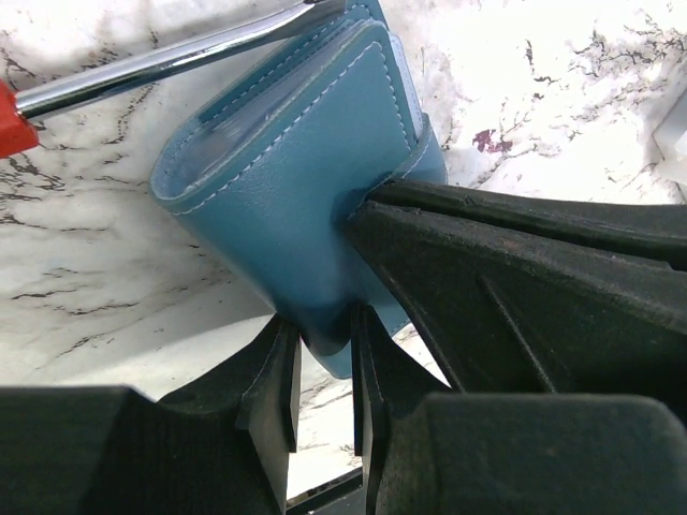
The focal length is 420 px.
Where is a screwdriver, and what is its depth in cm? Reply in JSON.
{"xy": [72, 91], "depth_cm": 8.1}
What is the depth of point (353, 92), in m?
0.106
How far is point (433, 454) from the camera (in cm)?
3.5
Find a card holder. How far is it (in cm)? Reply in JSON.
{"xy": [263, 176], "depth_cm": 10.0}
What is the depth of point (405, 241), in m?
0.114
